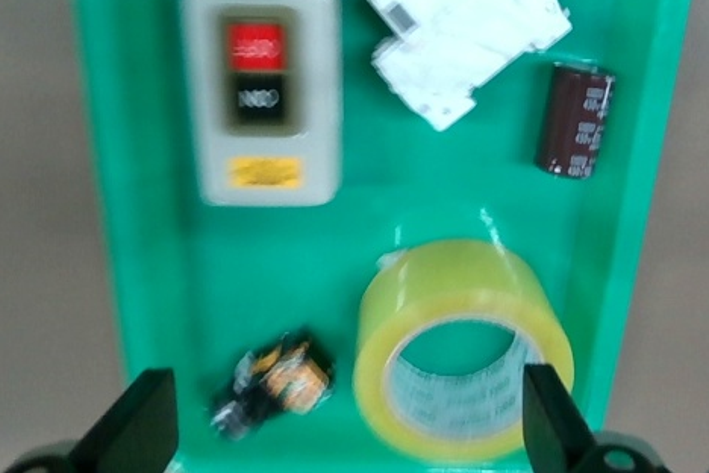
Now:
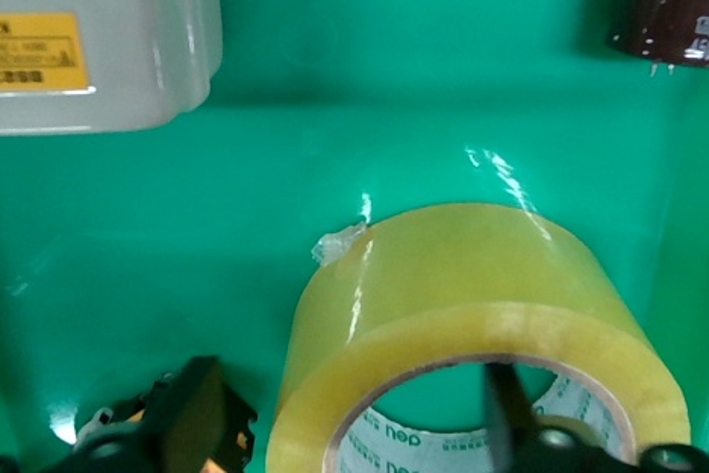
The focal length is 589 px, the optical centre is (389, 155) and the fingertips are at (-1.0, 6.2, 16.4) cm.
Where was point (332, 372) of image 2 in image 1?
[390, 322]
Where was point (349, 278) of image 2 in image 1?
[397, 276]
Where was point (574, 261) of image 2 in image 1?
[518, 270]
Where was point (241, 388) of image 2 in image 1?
[326, 343]
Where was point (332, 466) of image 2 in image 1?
[387, 374]
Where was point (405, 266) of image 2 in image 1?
[428, 269]
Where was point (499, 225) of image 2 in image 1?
[478, 249]
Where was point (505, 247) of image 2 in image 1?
[481, 261]
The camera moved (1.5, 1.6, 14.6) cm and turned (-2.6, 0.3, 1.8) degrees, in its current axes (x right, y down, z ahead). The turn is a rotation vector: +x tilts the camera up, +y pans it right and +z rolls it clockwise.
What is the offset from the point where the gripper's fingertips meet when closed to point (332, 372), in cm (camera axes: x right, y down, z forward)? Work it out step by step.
Same point in image 1: (390, 322)
Lens distortion: small
With the camera's turn undone = (390, 322) rotated by (2.6, -0.3, -1.8) degrees = (392, 293)
Shift in y = 293 − 372 = -79 px
Pixels from centre = 293 − 155 = 138 px
Depth = (focal length × move down − pixels from centre × move ahead) ÷ shift = (589 × 1.6 − 138 × 14.6) ÷ (-79) = (942.4 − 2014.8) ÷ (-79) = -1072.4 ÷ (-79) = 13.6 cm
Right of the camera = (x − centre x) × depth ÷ focal length = (332 − 389) × 13.6 ÷ 589 = -1.3 cm
Down from the camera = (y − centre y) × depth ÷ focal length = (372 − 155) × 13.6 ÷ 589 = 5.0 cm
Offset = (right, down, depth) − fingertips = (-1.3, 5.0, 13.6) − (-1.0, 6.2, 16.4) = (-0.3, -1.2, -2.8) cm
Between the fingers? maybe
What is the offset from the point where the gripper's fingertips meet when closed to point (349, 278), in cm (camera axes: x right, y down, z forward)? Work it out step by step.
Same point in image 1: (397, 276)
Lens distortion: small
With the camera's turn undone = (397, 276) rotated by (2.6, -0.3, -1.8) degrees = (397, 248)
Shift in x = 397 − 349 = 48 px
Pixels from centre = 397 − 389 = 8 px
Depth = (focal length × move right − pixels from centre × move ahead) ÷ shift = (589 × 1.5 − 8 × 14.6) ÷ 48 = (883.5 − 116.8) ÷ 48 = 766.7 ÷ 48 = 16.0 cm
Right of the camera = (x − centre x) × depth ÷ focal length = (349 − 389) × 16.0 ÷ 589 = -1.1 cm
Down from the camera = (y − centre y) × depth ÷ focal length = (278 − 155) × 16.0 ÷ 589 = 3.3 cm
Offset = (right, down, depth) − fingertips = (-1.1, 3.3, 16.0) − (-1.0, 6.2, 16.4) = (-0.1, -2.9, -0.4) cm
Between the fingers? no
